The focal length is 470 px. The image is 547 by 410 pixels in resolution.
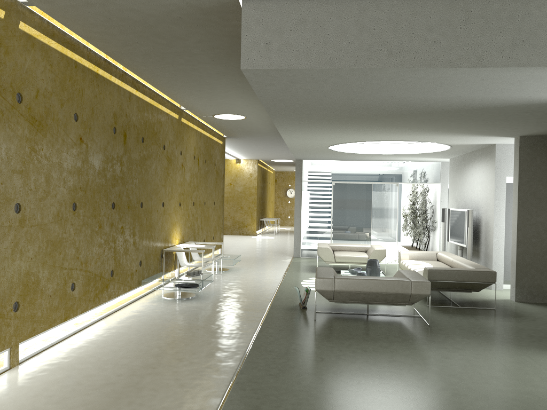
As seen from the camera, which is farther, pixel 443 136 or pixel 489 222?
pixel 489 222

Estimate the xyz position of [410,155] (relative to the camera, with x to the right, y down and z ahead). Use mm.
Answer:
(3261, -1176, 11276)

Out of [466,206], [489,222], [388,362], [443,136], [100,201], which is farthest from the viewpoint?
[466,206]

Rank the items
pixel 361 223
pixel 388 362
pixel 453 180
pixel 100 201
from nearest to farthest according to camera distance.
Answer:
pixel 388 362 < pixel 100 201 < pixel 453 180 < pixel 361 223

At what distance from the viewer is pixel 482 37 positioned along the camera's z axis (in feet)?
12.8

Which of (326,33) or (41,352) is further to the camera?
(41,352)

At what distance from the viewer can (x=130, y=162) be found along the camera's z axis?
6.83 m

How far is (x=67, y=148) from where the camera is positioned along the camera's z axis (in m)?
5.13

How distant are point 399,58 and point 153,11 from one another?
7.50 ft

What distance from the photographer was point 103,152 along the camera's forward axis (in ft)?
19.6

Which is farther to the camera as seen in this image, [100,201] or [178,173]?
[178,173]

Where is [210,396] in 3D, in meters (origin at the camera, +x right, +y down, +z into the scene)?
(-0.50, 1.53, 3.77)

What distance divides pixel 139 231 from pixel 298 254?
6534mm

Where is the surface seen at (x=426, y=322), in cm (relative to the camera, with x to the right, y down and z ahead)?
(200, 154, 620)

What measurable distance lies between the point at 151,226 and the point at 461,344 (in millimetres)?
4926

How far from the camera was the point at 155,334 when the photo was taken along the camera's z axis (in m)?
5.42

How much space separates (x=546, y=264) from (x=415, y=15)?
5.55 meters

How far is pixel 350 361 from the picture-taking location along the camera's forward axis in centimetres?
468

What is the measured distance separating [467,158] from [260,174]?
480 inches

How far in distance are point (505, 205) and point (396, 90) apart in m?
5.13

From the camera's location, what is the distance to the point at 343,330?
5.80 metres

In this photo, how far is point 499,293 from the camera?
8.43 m

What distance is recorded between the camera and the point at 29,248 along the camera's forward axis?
4487mm
